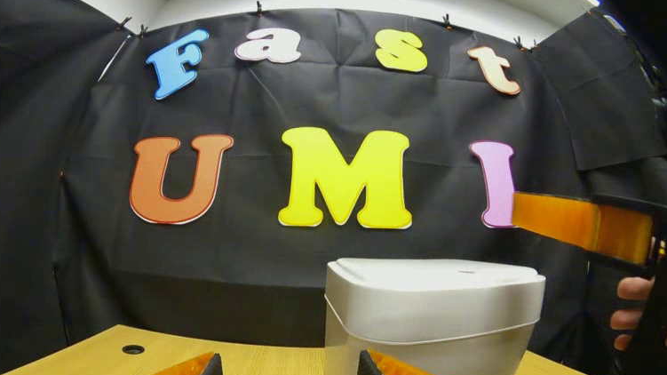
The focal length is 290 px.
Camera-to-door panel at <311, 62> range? I can't spot any door panel.
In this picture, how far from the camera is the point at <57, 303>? ~41.6 centimeters.
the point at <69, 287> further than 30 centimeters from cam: Yes.
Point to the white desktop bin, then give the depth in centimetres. <440, 315>, 16.7 centimeters
